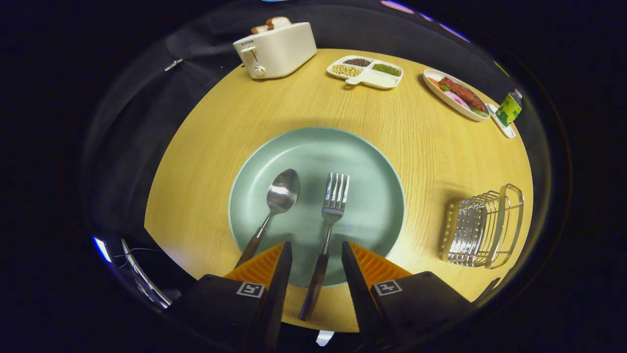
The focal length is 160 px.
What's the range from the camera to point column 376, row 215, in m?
Maybe 0.170 meters.

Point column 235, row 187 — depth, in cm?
Roughly 18.0 centimeters.

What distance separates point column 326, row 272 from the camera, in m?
Close to 0.151 meters.

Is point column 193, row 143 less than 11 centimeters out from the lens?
no

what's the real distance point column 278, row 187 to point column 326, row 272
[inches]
Straight line: 5.0 inches.

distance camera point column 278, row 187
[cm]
Approximately 19.1 centimeters.

